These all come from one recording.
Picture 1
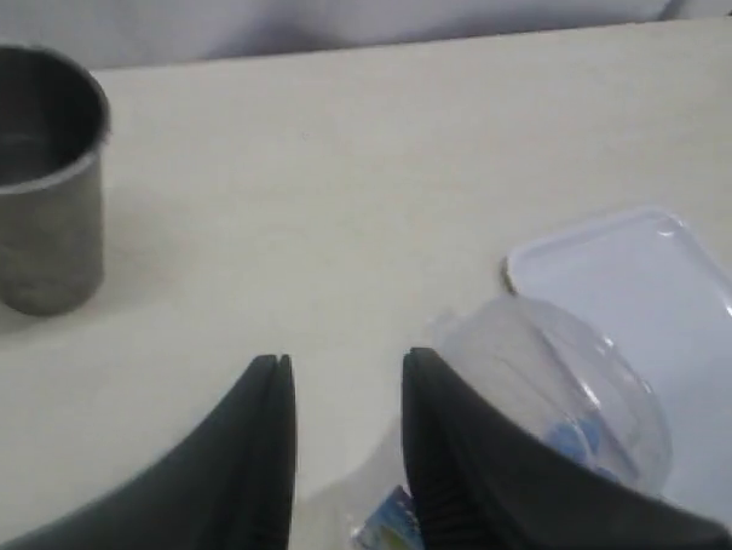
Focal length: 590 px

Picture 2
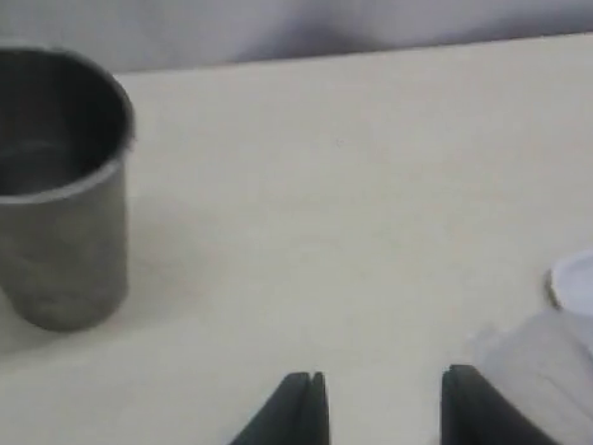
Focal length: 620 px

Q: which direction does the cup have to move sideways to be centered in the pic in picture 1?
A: right
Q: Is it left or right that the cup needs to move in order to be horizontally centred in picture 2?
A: right
